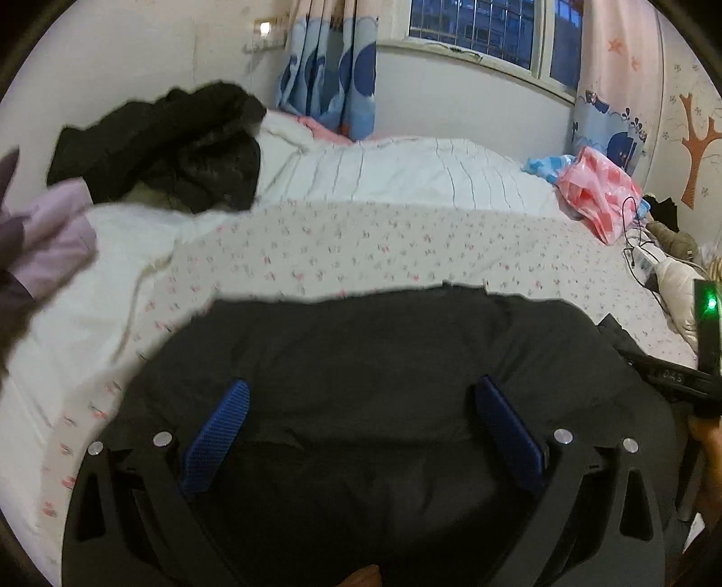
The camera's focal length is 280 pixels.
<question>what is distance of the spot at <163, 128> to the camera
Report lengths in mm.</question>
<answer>331</answer>
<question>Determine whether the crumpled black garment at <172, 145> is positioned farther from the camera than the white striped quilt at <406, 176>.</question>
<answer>no</answer>
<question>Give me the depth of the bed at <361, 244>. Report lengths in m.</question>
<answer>0.436</answer>
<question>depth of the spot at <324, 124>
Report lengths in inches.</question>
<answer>30.9</answer>
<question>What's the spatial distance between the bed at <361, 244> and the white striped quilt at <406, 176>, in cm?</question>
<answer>32.3</answer>
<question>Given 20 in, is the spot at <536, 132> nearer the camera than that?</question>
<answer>no</answer>
